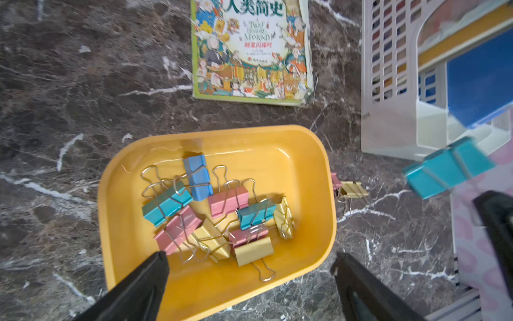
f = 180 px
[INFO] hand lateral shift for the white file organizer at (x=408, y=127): Right: 0.238 m
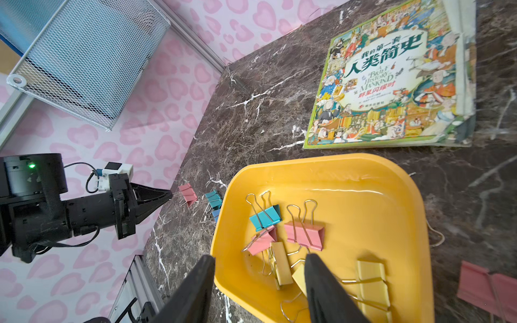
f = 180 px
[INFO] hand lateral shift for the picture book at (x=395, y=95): Right: 0.178 m
